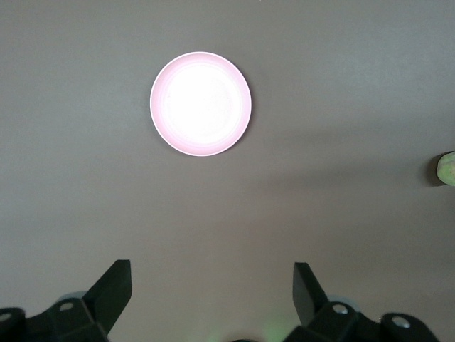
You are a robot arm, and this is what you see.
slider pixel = not visible
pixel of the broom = not in the image
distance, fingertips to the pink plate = 0.439 m
